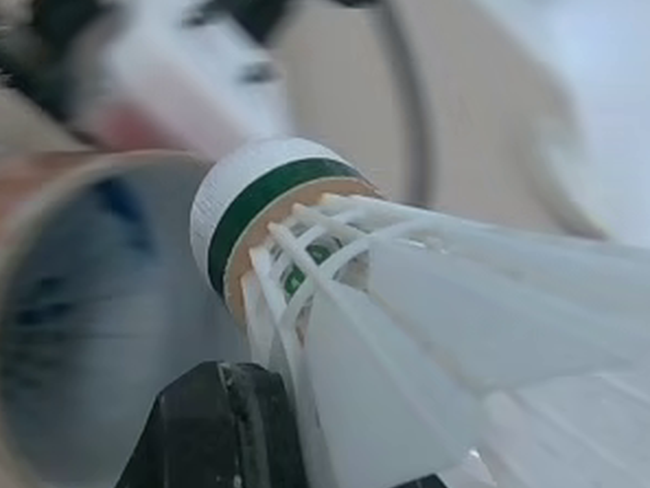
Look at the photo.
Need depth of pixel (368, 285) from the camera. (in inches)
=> Roughly 3.5 in.
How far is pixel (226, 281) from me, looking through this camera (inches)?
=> Its depth is about 4.1 in.
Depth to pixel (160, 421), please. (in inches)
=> About 2.8 in.
